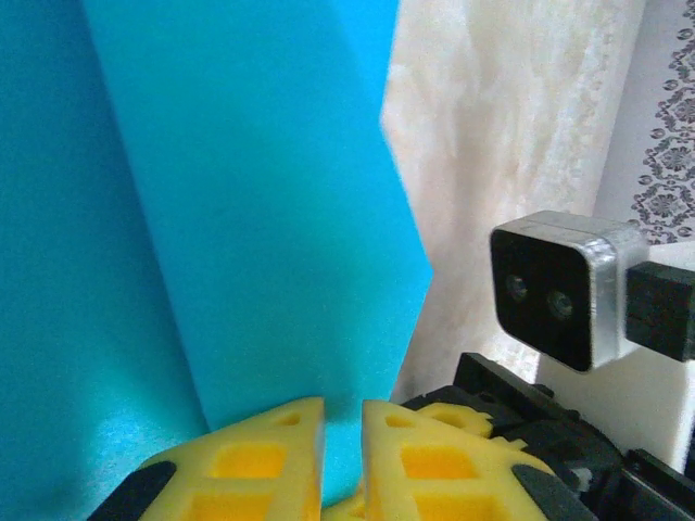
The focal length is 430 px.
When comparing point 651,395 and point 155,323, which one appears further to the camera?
point 651,395

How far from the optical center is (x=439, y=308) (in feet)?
0.585

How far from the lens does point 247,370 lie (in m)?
0.080

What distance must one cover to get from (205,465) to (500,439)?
3.80 inches

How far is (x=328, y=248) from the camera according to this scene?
8.0 centimetres

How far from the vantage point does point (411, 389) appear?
174mm

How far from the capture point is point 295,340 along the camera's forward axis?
0.083 metres

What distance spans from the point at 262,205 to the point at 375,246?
0.026 metres

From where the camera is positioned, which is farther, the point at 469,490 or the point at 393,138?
the point at 393,138

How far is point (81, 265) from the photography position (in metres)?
0.058

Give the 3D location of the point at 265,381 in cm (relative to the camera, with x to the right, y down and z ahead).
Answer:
(-1.5, 2.3, 8.3)

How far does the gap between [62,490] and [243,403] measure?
31mm

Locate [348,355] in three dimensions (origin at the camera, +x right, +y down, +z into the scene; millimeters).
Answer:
(2, 19, 90)

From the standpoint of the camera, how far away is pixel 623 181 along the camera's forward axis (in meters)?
0.566

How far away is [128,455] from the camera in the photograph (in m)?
0.070

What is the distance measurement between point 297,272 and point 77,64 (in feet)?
0.146

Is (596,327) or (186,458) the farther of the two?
(596,327)
